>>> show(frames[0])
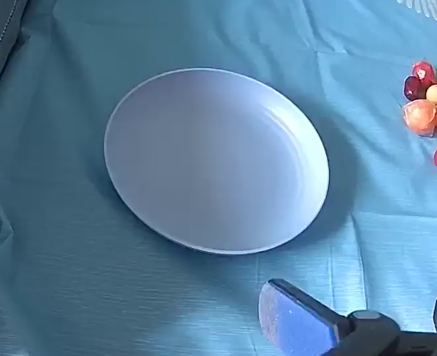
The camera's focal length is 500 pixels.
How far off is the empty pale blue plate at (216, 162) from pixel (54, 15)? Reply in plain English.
The 3D distance between pixel (54, 15) and the empty pale blue plate at (216, 162) comes to 26.8cm.
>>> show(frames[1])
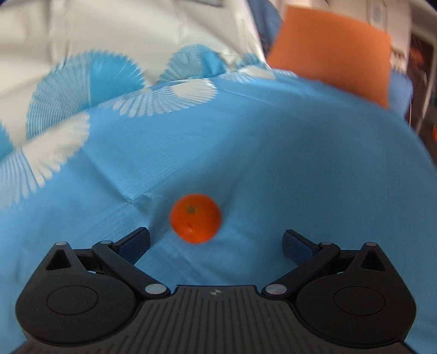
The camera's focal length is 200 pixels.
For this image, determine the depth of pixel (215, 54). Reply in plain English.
The range from the camera to pixel (215, 54) is 50.0cm.
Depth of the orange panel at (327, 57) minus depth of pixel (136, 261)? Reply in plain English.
How much farther the orange panel at (327, 57) is than pixel (136, 261) from the camera: 50.1cm.
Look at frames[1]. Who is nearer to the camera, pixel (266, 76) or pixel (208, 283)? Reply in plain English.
In the comparison between pixel (266, 76) and pixel (208, 283), the closer to the camera is pixel (208, 283).
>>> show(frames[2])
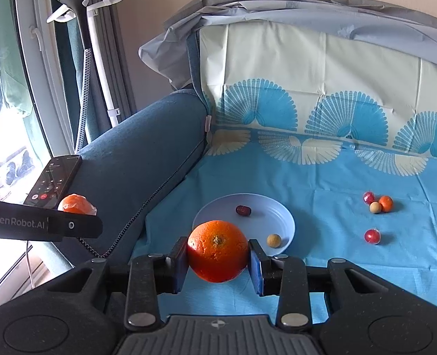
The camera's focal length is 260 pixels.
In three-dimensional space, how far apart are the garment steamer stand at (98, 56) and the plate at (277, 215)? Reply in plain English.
The Euclidean distance from the garment steamer stand at (98, 56) to the plate at (277, 215) measures 82.4cm.
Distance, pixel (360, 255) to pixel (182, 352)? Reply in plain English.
The 3D distance between pixel (360, 255) and pixel (182, 352) comes to 48.0cm.
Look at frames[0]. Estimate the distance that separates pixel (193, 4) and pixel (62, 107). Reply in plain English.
Measured point to point, pixel (193, 4) and pixel (62, 107) are 23.4cm apart.
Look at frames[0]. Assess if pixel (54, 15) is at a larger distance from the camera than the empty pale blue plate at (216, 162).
Yes
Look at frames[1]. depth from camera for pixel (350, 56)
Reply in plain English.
Measured from the camera, pixel (350, 56) is 56.5cm away.
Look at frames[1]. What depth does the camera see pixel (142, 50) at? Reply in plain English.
From where the picture was taken, pixel (142, 50) is about 34.0cm away.
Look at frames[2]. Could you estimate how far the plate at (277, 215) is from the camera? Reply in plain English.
The camera is separated from the plate at (277, 215) by 53.3cm.
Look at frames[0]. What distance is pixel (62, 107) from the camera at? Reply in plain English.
Pixel (62, 107) is at a depth of 45.3cm.
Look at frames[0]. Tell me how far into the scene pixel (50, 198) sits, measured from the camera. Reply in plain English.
The distance from the camera to pixel (50, 198) is 38.9cm.
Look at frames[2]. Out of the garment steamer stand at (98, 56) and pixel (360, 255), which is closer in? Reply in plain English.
Looking at the garment steamer stand at (98, 56) and pixel (360, 255), what sits nearer the lens is pixel (360, 255).
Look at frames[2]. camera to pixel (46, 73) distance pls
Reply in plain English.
The camera is separated from pixel (46, 73) by 94.4cm.
